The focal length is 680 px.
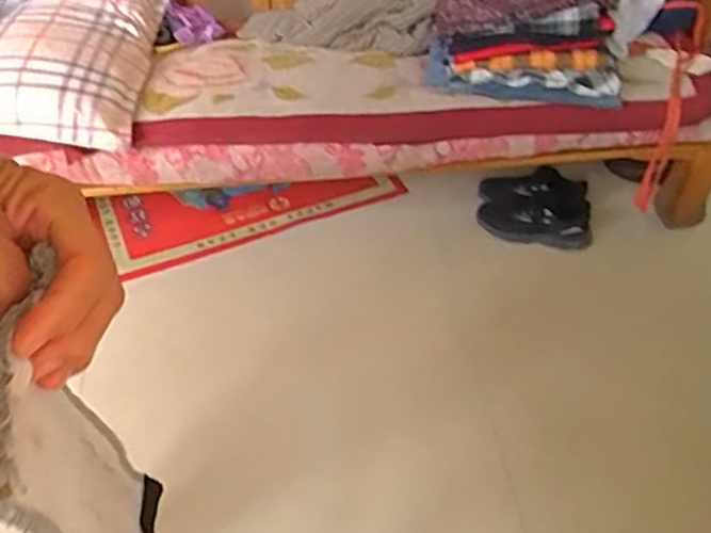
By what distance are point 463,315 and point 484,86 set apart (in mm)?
556

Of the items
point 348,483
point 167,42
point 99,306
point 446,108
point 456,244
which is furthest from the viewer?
point 456,244

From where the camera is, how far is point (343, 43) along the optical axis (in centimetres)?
157.6

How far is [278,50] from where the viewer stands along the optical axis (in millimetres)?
1592

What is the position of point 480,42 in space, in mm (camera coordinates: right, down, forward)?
(248, -446, 1355)

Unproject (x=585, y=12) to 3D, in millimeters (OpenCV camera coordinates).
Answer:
(437, -483, 1294)

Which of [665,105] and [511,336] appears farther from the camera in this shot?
[511,336]

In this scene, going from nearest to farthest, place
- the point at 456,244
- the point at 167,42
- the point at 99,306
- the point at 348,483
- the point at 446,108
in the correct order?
the point at 99,306, the point at 348,483, the point at 446,108, the point at 167,42, the point at 456,244

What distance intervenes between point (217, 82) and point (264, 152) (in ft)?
0.677

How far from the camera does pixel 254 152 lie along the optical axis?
1354mm

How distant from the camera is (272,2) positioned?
66.34 inches

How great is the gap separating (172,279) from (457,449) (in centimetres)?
73.9

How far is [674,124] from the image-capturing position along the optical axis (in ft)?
4.591

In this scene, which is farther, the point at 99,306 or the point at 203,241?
the point at 203,241

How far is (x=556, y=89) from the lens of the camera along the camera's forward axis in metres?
1.372

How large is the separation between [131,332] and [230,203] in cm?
54.4

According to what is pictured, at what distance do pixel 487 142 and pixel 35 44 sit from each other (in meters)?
0.916

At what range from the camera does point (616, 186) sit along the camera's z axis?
181.3cm

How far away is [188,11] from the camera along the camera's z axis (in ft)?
5.579

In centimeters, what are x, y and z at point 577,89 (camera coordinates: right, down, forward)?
(44.7, -35.8, 137.4)

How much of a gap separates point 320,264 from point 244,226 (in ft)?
0.750

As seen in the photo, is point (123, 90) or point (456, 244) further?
point (456, 244)

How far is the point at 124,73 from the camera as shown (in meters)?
1.410
